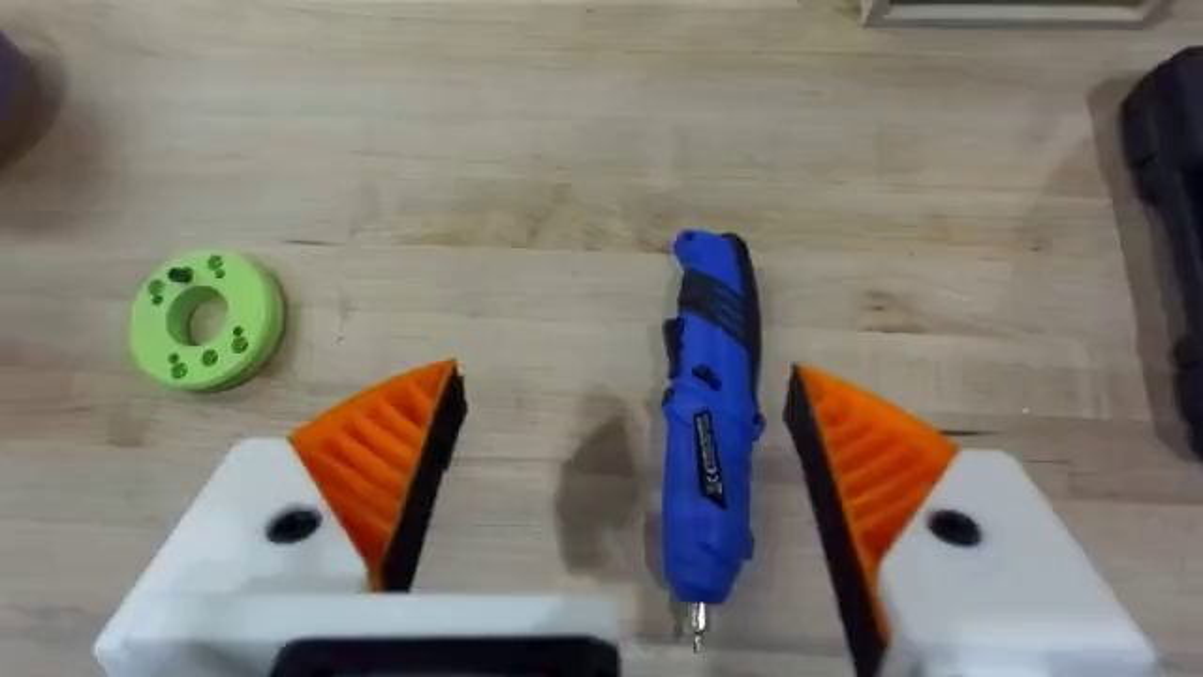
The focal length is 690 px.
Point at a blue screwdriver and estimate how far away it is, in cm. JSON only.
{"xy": [711, 331], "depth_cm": 38.0}
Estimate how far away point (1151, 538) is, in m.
0.376
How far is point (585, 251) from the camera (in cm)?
43.6
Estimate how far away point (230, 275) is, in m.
0.423
